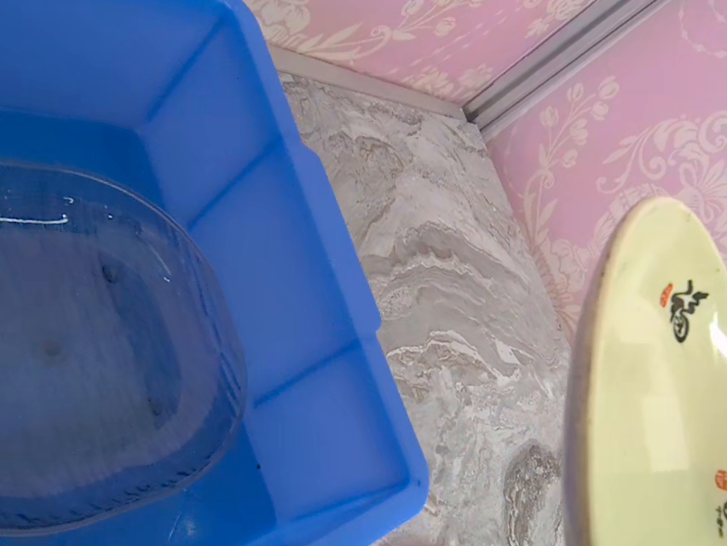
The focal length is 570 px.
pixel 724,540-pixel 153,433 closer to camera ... Pixel 724,540.
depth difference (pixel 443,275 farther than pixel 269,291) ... 8.4 inches.
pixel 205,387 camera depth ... 11.3 inches.
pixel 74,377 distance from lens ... 10.5 inches.
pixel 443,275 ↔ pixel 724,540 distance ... 13.9 inches.
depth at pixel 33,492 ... 9.1 inches.
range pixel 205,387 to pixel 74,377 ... 2.0 inches.
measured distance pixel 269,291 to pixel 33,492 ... 4.7 inches.
